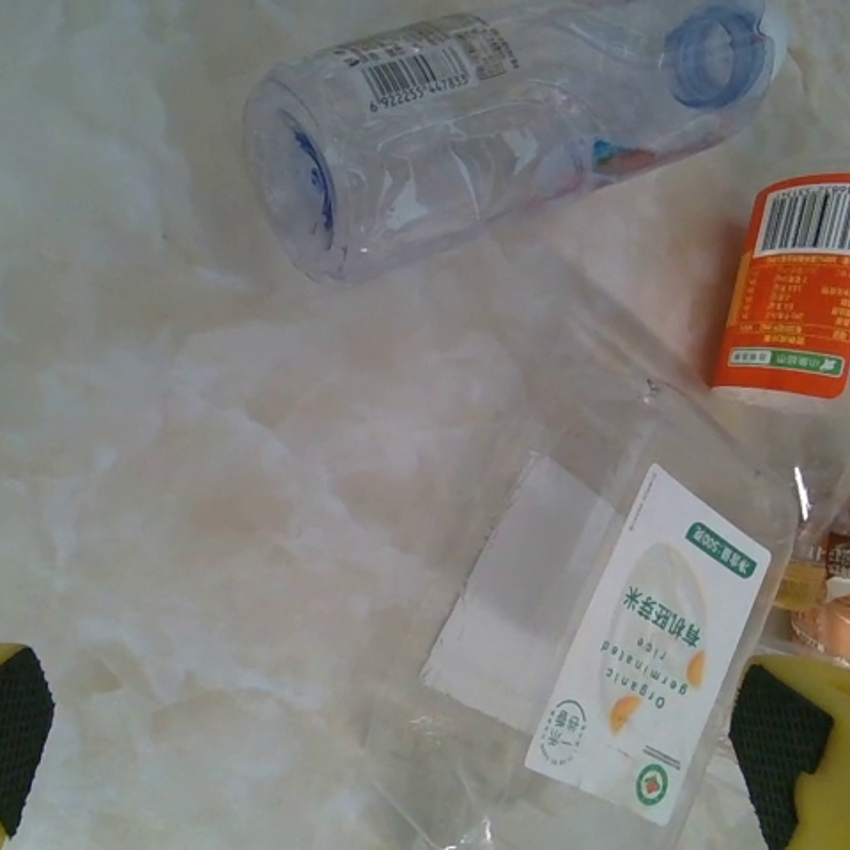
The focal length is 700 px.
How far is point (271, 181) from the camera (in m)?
0.182
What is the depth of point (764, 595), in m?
0.211
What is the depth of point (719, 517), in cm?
20.3
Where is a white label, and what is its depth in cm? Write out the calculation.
Location: (652, 650)
Opposite edges: (596, 793), (709, 509)
Size in pixels = √((709 − 596)² + (793 − 509)²) = 306 px
True size ≈ 8.5 cm
Depth = focal length × true size / size in pixels = 700 × 8.5 / 306 = 19.4 cm
